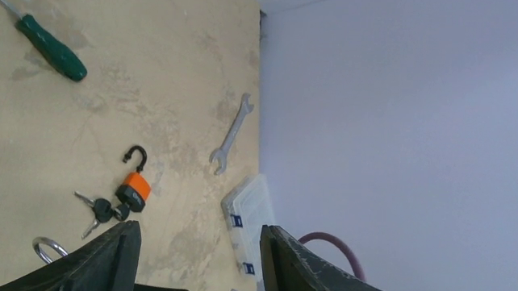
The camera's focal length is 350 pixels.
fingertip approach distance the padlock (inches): 8.6
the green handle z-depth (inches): 15.4
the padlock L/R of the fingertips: left
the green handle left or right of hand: left
